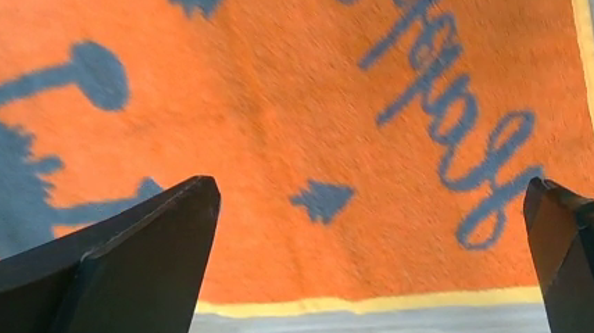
Q: Which way is the orange towel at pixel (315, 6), left or right of the gripper jaws?
A: left
Q: How far does the arm still need to advance before the fingertips are even with the orange towel?
A: roughly 110 mm
